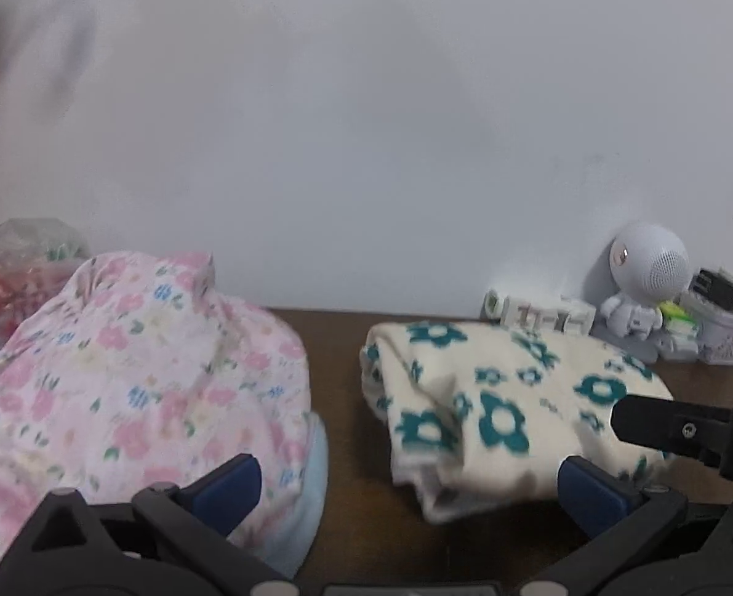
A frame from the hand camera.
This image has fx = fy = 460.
- How far off is the surface at 268,231 from whoever took this picture in cm? A rough figure will do. Write numbers in words.
- Thirty-seven centimetres
- Report the point-to-point distance between the surface at 34,344 and the surface at 628,271. In cm, please. A rough figure will do. Write numbers in words.
- Forty-seven centimetres
- Which is the more faraway one, the surface at 418,16 or the surface at 47,521?
- The surface at 418,16
- Distance, the surface at 269,2 to the surface at 268,231 in cm? A rough figure will do. Write numbers in words.
- Nineteen centimetres
- Guess how far the surface at 34,344 is from the lens. In cm, please. A rough figure will do. Write numbers in words.
- Twenty centimetres
- How far away from the viewer does the surface at 628,271 sit in cm? A rough figure will do. Write numbers in words.
- Thirty-nine centimetres
- What's the as-the-crow-flies distance from the surface at 47,521 to the surface at 432,21 in cm? A rough figure will do. Write numbers in words.
- Thirty-nine centimetres
